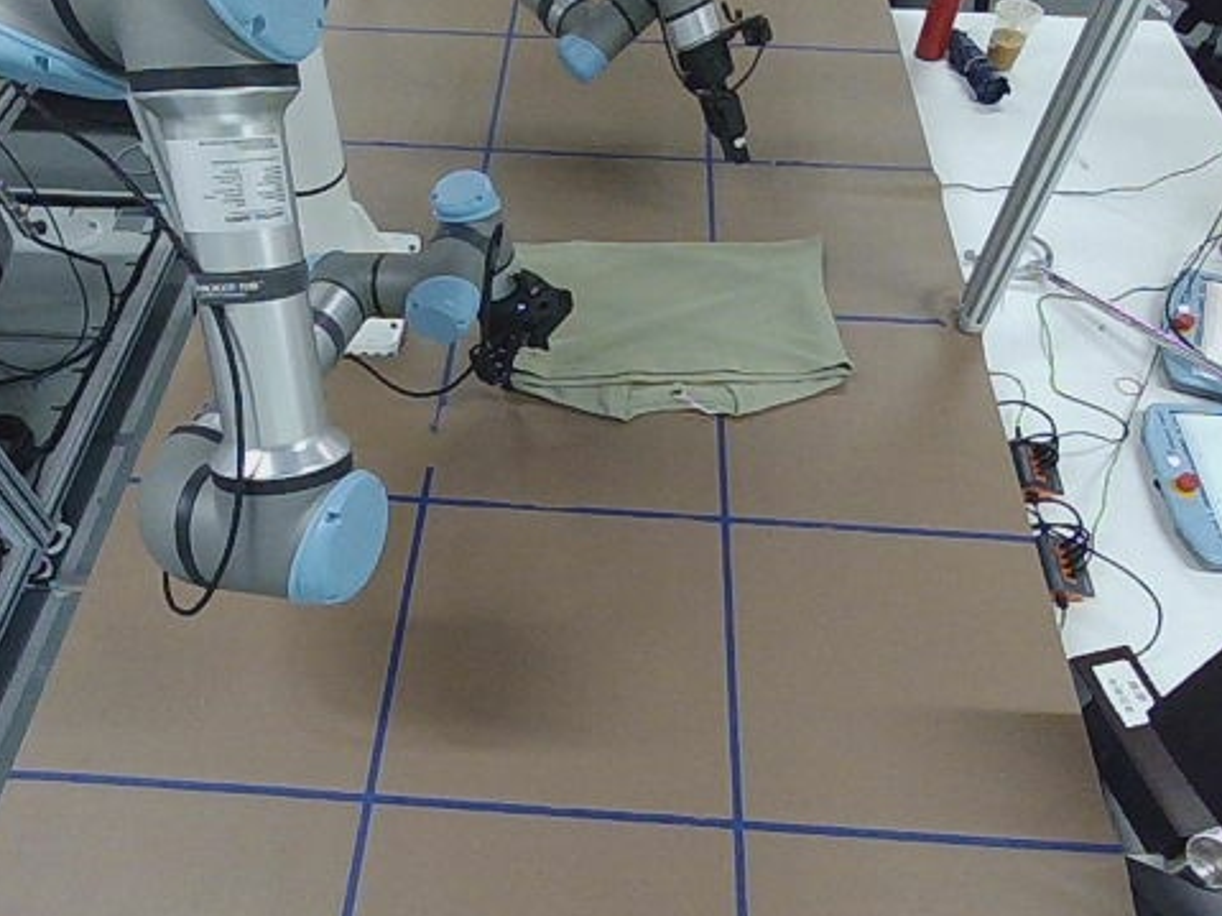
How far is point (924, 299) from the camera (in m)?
1.48
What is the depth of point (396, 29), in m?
1.95
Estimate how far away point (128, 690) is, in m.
1.09
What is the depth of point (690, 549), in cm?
121.1
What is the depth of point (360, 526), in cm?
79.0
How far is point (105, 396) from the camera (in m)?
2.35
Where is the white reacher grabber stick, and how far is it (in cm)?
(1034, 269), 167.5 cm
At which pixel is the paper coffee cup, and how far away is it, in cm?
(1014, 16), 200.6 cm
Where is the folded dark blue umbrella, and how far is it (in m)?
(986, 82), 1.967 m
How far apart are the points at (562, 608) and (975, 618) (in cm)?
50.5
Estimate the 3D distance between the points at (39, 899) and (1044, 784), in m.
1.07
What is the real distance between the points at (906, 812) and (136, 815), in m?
0.83
